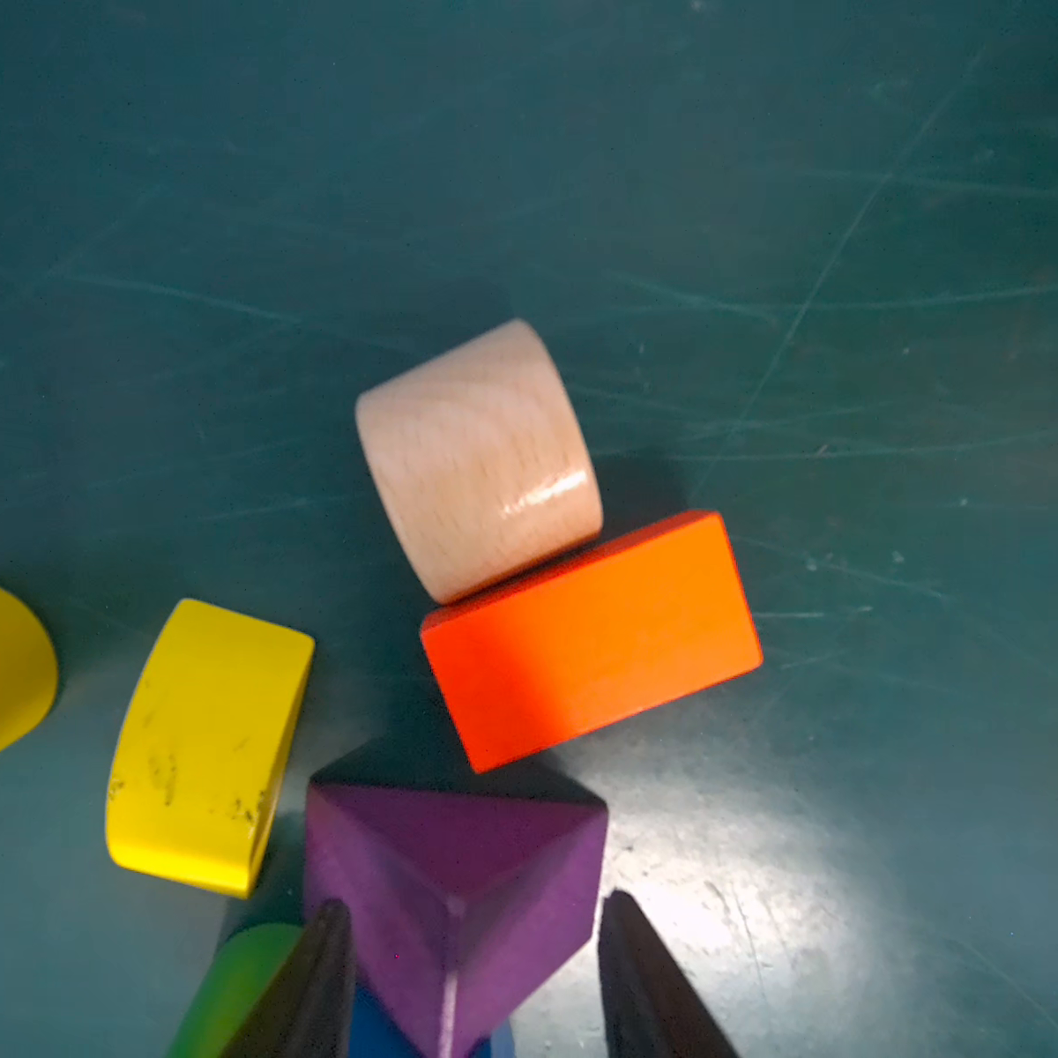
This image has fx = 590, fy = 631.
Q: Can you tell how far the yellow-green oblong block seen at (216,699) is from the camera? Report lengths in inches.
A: 4.0
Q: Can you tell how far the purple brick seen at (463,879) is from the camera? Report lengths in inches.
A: 3.6
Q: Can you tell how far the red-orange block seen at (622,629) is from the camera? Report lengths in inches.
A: 3.8
